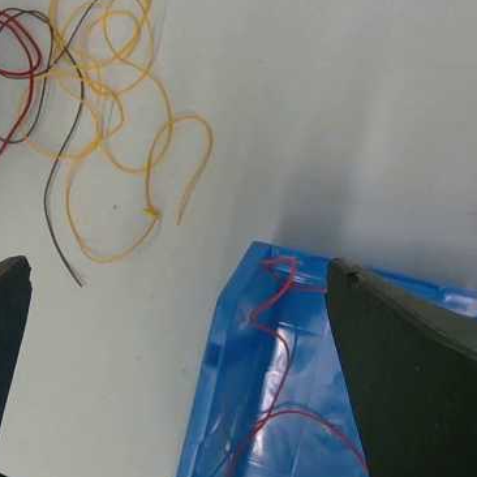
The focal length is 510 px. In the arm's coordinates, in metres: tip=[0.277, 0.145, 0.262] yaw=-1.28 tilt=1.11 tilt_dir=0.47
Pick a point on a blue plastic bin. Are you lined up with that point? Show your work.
Blue plastic bin: at (297, 462)
Where the gripper would land, going straight down: (283, 286)
Gap right in the picture ~ -0.004 m
Gap up in the picture ~ -0.120 m
Picture right, in the arm's axes = (cos(yaw), sin(yaw)) = (cos(-1.28), sin(-1.28)) = (0.287, -0.958)
Picture up, in the arm's axes = (-sin(yaw), cos(yaw)) = (0.958, 0.287)
Move = gap right * picture right + gap up * picture up = -0.004 * (0.287, -0.958) + (-0.120) * (0.958, 0.287) = (-0.116, -0.031) m
Goal = tip + move = (0.277, 0.145) + (-0.116, -0.031) = (0.161, 0.114) m
Distance to move = sqrt((-0.116)**2 + (-0.031)**2) = 0.120 m
Lined up (within 0.02 m)? 0.120 >= 0.02, so no
